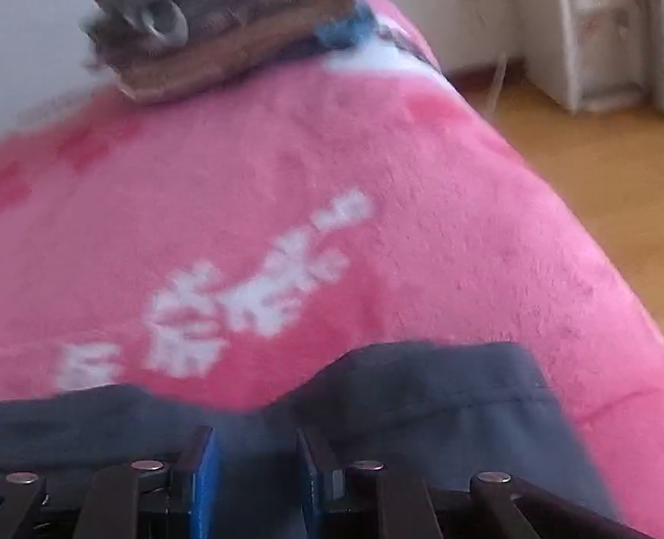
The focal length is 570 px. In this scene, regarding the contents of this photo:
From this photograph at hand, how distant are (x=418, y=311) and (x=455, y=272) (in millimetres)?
32

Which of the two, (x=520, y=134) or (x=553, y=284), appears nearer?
(x=553, y=284)

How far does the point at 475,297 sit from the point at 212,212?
0.189m

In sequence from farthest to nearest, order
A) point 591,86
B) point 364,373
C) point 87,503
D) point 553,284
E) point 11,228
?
point 591,86
point 11,228
point 553,284
point 364,373
point 87,503

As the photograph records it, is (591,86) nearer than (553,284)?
No

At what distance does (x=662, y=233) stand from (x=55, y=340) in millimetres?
1045

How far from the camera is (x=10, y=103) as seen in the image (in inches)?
50.62

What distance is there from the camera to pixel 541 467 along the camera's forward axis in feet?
0.500

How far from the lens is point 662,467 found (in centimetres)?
17.3

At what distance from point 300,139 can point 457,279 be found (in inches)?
7.92

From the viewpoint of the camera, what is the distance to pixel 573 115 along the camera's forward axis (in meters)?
1.363

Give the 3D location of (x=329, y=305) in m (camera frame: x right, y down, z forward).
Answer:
(-0.001, 0.017, 0.267)

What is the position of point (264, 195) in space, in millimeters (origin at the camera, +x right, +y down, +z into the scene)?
(-43, -47, 366)

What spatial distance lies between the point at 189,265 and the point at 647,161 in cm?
119.7

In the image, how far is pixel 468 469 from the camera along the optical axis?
0.155 m

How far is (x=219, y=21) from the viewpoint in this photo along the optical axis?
448 mm

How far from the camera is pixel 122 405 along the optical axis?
183mm

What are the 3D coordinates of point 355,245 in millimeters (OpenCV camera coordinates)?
(12, -12, 298)

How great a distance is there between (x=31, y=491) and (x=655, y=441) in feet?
0.657

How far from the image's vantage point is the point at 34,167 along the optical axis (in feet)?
1.871

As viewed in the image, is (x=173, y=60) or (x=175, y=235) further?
(x=173, y=60)

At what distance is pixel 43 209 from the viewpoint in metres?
0.467

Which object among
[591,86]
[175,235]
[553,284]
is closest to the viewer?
[553,284]
